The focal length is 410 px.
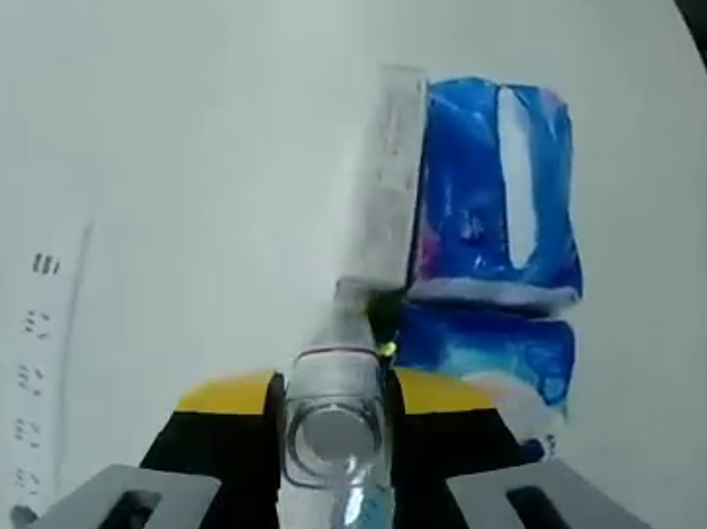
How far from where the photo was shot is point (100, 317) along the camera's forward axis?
230 mm

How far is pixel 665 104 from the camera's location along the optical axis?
288mm

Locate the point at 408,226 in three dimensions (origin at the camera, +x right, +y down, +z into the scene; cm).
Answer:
(2.5, -1.7, 18.6)

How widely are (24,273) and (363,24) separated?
0.32m

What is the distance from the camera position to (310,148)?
25.9cm

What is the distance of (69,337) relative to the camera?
0.23 meters

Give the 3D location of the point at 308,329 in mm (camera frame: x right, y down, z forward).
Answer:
(-26, 38, 239)

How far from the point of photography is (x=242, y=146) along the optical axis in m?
0.26

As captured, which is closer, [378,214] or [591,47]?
[378,214]

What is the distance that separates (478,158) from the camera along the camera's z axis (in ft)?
0.63

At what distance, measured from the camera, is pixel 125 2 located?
27.7cm

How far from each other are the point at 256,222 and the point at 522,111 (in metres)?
0.17

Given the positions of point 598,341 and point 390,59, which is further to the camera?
point 390,59

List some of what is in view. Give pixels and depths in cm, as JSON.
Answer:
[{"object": "long whitish strip", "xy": [380, 177], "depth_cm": 19.0}, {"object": "white power strip", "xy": [41, 370], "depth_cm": 21.9}, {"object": "round white table", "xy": [170, 96], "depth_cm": 26.1}, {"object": "blue packs", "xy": [503, 205], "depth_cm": 18.8}]

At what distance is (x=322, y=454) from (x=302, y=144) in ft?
0.68

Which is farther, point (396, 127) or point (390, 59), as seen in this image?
point (390, 59)

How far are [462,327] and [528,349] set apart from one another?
0.04 metres

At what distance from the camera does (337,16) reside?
0.28 m
